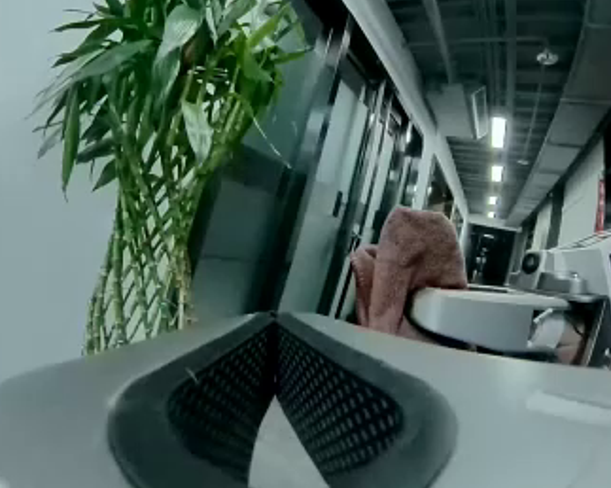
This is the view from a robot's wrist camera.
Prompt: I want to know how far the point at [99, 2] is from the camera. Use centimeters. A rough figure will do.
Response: 55 centimeters

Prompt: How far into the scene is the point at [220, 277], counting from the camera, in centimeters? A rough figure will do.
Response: 148 centimeters

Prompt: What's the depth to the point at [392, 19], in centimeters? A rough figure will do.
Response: 209 centimeters

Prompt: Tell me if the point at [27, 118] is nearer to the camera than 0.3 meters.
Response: no

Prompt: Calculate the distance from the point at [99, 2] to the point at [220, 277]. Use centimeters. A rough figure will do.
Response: 132 centimeters

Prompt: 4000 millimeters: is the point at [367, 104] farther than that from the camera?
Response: no

